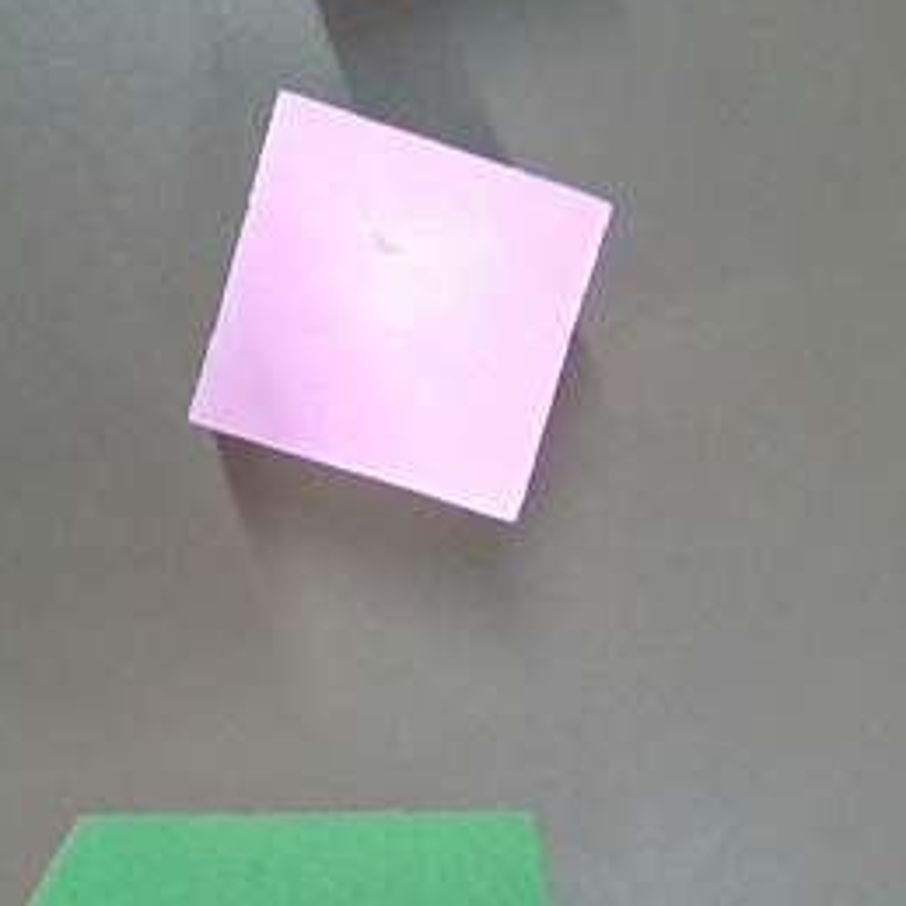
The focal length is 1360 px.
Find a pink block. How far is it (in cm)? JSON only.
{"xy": [407, 281], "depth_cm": 24.1}
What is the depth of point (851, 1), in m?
0.293
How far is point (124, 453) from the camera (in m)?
0.302
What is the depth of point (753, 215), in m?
0.299
